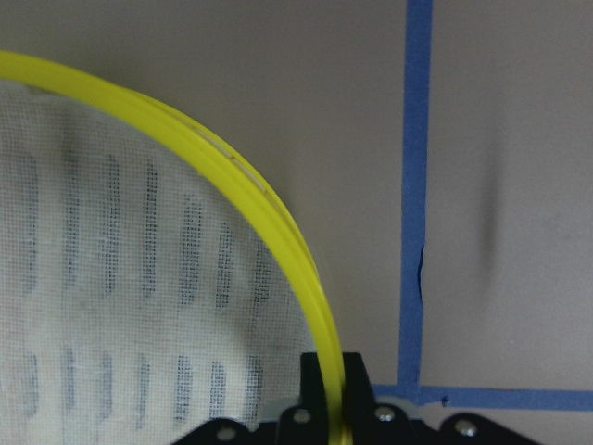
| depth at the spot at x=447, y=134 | 17 centimetres |
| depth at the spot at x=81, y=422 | 17 centimetres |
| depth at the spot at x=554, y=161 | 17 centimetres |
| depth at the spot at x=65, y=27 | 17 centimetres |
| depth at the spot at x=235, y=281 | 16 centimetres |
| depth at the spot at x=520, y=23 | 16 centimetres |
